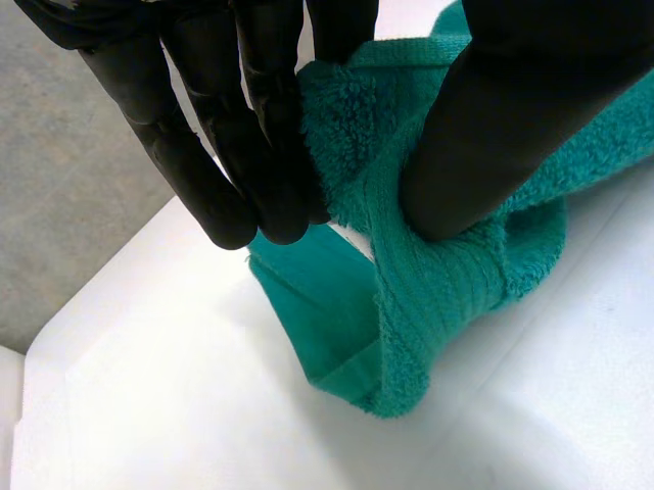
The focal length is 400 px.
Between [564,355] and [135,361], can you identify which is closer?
[564,355]

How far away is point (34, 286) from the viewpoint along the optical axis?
1.842 feet

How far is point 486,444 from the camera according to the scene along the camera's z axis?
20.3cm

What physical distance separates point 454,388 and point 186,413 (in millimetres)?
230

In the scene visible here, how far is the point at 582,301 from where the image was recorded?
216mm

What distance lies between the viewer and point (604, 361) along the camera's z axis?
0.196m

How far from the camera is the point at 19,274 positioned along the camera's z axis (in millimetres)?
547

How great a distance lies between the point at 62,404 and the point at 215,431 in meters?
0.240

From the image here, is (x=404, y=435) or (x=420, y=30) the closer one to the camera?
(x=404, y=435)

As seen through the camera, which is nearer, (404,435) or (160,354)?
(404,435)

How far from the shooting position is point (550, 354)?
211 mm

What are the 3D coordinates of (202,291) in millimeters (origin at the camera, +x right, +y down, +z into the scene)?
(-132, 45, 423)

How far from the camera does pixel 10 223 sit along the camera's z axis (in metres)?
0.521

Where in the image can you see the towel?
(429,287)

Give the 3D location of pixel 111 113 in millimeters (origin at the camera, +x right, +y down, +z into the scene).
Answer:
(-294, -184, 542)

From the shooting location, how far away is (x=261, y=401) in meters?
0.299

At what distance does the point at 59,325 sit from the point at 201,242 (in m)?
0.268

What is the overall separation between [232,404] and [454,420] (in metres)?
0.177
